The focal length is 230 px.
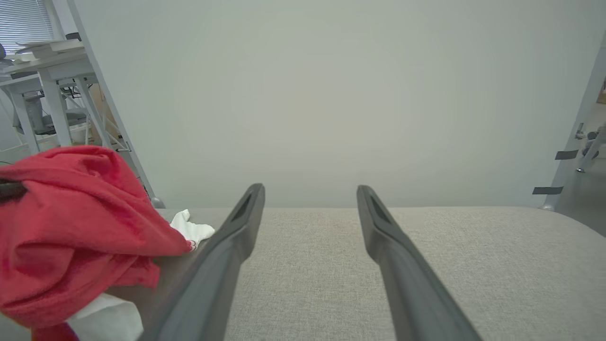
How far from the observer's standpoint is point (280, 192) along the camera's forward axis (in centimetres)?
70.2

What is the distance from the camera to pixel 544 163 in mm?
515

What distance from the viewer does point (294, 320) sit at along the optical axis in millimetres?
244

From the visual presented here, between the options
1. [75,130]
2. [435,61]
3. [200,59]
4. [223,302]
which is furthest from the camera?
[75,130]

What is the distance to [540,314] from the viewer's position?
0.221 meters

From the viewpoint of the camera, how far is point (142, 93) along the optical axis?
65.4 centimetres

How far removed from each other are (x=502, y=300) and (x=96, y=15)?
992 mm

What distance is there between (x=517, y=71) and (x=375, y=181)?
0.372 m

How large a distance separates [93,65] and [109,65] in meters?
0.059

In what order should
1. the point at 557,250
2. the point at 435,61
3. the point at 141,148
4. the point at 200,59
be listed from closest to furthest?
the point at 557,250 < the point at 435,61 < the point at 200,59 < the point at 141,148

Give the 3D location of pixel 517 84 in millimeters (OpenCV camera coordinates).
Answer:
(446, -176, 460)

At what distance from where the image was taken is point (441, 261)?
0.297m

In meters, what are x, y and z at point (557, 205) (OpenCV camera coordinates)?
(0.640, 0.090, 0.549)

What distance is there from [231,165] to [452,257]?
58.3cm

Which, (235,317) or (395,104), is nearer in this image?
(235,317)

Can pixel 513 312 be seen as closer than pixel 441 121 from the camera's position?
Yes

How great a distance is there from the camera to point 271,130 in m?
0.618

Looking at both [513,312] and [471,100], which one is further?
[471,100]

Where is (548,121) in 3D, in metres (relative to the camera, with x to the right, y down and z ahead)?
(0.533, -0.104, 0.477)

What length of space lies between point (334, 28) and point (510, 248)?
489 mm

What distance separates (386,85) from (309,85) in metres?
0.172

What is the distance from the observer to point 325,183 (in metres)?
0.652

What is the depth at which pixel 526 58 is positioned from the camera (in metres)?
0.438
